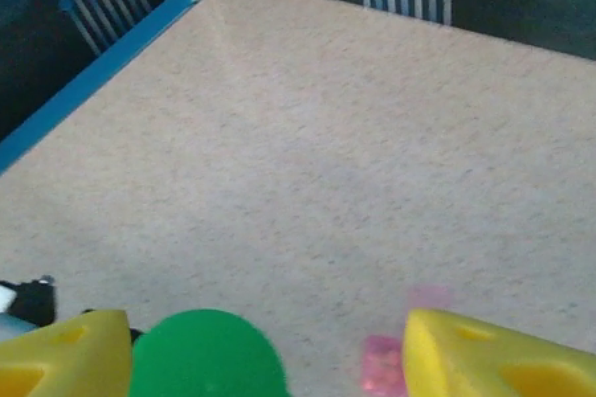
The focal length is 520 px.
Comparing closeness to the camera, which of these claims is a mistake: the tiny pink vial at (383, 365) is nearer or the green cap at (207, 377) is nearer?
The tiny pink vial is nearer.
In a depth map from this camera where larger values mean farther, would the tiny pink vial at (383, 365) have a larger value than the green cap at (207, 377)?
Yes.
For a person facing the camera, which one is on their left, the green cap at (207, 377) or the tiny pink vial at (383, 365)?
The tiny pink vial.
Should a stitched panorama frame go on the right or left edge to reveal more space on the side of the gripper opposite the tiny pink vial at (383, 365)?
Left.
